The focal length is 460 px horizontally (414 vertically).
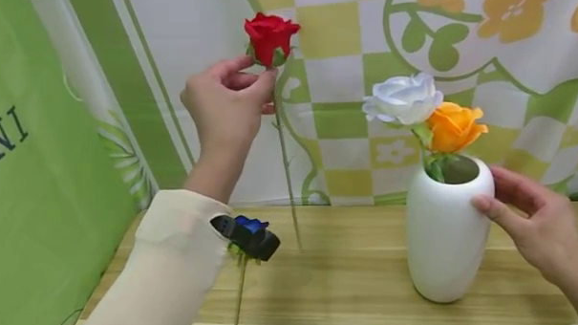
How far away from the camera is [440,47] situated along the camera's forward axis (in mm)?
537

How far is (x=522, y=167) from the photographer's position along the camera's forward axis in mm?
653

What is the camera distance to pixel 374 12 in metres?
0.535

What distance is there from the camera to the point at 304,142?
0.686 meters

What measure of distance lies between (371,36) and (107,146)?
1.523 feet

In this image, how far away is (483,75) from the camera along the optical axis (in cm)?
58.1

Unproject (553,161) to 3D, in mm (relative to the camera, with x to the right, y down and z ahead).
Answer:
(368, -1, 622)

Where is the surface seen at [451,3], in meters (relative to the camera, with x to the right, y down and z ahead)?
(0.180, -0.194, 0.505)

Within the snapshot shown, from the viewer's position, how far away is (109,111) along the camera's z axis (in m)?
0.737

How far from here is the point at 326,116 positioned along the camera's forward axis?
63.7 cm

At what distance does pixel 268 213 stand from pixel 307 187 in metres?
0.091

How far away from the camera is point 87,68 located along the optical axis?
26.58 inches

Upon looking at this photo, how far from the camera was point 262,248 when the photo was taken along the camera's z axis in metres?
0.422

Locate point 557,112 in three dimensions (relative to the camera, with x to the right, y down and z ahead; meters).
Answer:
(0.347, -0.071, 0.578)
